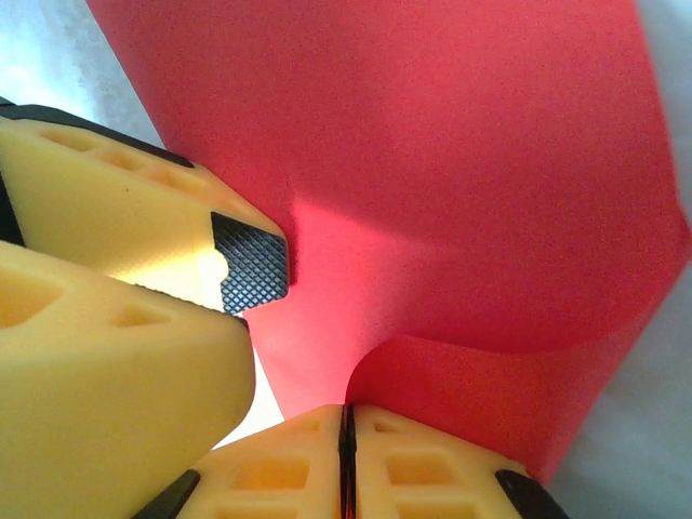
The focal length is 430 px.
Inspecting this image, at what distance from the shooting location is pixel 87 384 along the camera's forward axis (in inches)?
1.63

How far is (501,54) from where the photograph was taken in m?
0.052

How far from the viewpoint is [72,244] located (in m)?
0.090

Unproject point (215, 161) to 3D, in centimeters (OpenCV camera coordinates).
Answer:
(-3.1, -2.4, 10.0)

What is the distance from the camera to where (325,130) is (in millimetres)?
75

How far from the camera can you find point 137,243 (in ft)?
0.291

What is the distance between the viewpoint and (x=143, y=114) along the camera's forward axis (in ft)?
0.392

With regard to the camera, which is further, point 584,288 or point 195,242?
point 195,242

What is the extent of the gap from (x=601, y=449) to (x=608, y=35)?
5.4 cm

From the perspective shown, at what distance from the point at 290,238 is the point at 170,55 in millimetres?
53

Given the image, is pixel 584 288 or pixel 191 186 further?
pixel 191 186

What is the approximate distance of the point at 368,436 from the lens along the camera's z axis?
74 millimetres

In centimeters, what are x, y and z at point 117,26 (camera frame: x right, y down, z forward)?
(-6.0, -6.2, 11.1)

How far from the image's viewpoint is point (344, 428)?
0.256 feet

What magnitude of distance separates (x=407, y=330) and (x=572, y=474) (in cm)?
3.4

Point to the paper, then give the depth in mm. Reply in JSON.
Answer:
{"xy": [454, 162], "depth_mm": 60}

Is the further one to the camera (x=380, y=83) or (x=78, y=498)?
(x=380, y=83)

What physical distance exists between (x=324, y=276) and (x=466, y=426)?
0.039 m
